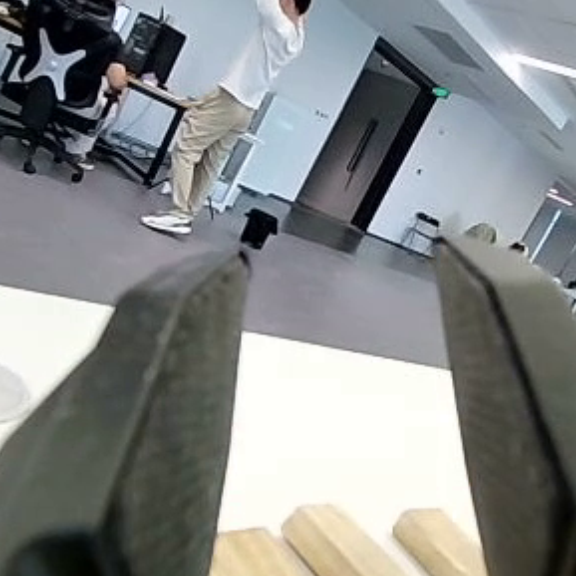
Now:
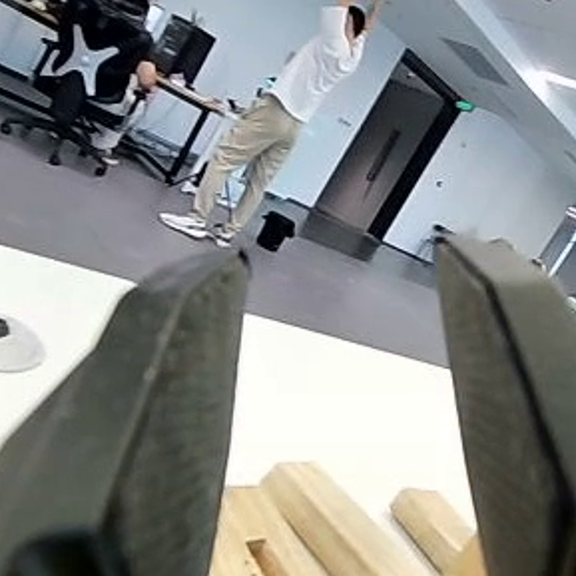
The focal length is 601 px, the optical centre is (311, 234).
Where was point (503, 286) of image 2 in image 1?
on the gripper
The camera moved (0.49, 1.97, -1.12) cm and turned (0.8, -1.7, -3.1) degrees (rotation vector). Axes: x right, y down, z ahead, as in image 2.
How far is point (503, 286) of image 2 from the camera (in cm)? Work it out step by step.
In image 1: it moves with the camera, so can't triangulate
Estimated depth ≈ 7.0 cm
